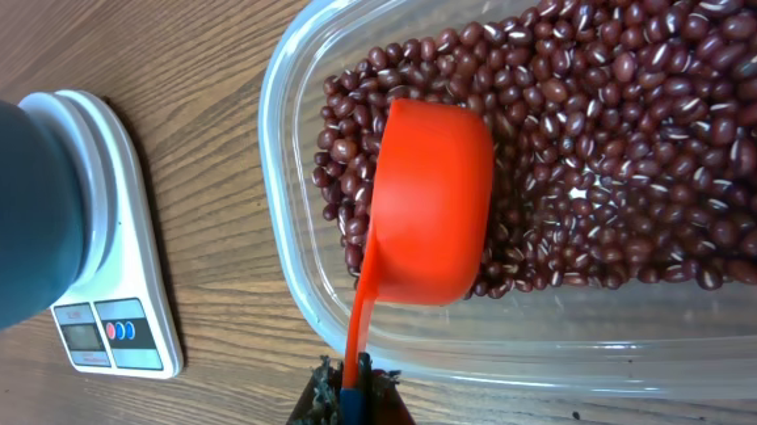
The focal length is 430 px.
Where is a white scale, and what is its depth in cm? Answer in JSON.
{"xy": [113, 320], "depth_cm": 31.5}
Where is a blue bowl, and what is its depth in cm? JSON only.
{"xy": [15, 205], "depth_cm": 23.0}
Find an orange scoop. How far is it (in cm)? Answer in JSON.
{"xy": [432, 192], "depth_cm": 11.0}
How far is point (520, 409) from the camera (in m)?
0.180
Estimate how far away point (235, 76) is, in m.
0.246
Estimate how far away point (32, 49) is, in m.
0.378
